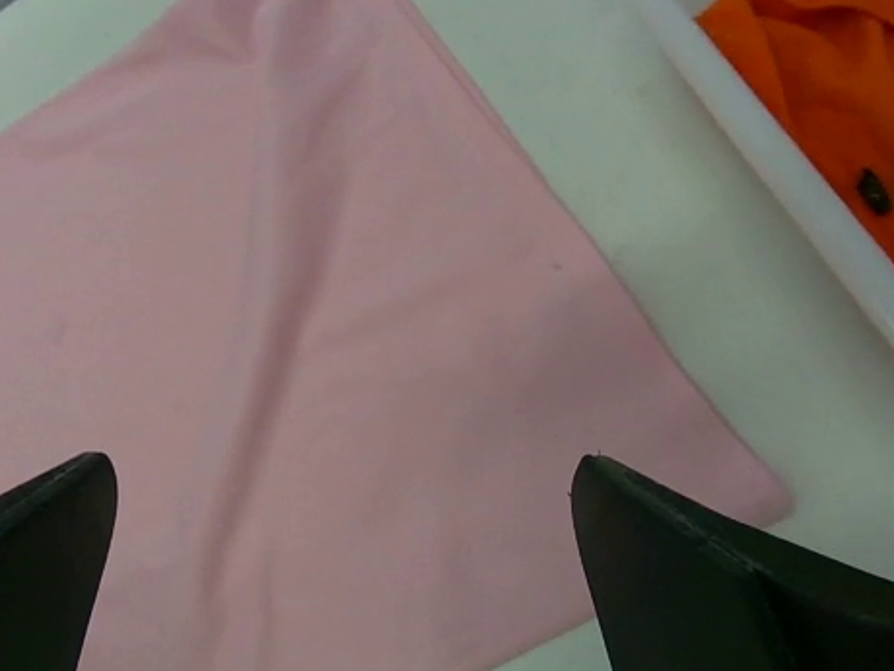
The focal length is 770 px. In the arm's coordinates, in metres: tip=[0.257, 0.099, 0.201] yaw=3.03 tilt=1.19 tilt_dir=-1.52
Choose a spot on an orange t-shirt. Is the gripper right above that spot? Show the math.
Orange t-shirt: at (856, 57)
Going straight down, the gripper lands at: (510, 537)
Offset right in the picture ≈ 0.160 m
Offset up in the picture ≈ 0.194 m
Picture right, in the arm's axes = (cos(yaw), sin(yaw)) = (cos(3.03), sin(3.03)) = (-0.994, 0.111)
Picture up, in the arm's axes = (-sin(yaw), cos(yaw)) = (-0.111, -0.994)
Move = offset right · picture right + offset up · picture up = 0.160 · (-0.994, 0.111) + 0.194 · (-0.111, -0.994) = (-0.181, -0.175) m
Goal = tip + move = (0.257, 0.099) + (-0.181, -0.175) = (0.076, -0.076) m
Length of the move = √((-0.181)² + (-0.175)²) = 0.252 m
Lined up (within 0.02 m)? 0.252 ≥ 0.02, so no
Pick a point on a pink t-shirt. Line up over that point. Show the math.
Pink t-shirt: at (267, 269)
Going straight down, the gripper lands at: (510, 537)
Offset right in the picture ≈ -0.125 m
Offset up in the picture ≈ 0.147 m
Picture right, in the arm's axes = (cos(yaw), sin(yaw)) = (cos(3.03), sin(3.03)) = (-0.994, 0.111)
Picture up, in the arm's axes = (-sin(yaw), cos(yaw)) = (-0.111, -0.994)
Move = offset right · picture right + offset up · picture up = -0.125 · (-0.994, 0.111) + 0.147 · (-0.111, -0.994) = (0.108, -0.160) m
Goal = tip + move = (0.257, 0.099) + (0.108, -0.160) = (0.365, -0.061) m
Length of the move = √(0.108² + (-0.160)²) = 0.193 m
Lined up before the move (within 0.02 m)? 0.193 ≥ 0.02, so no
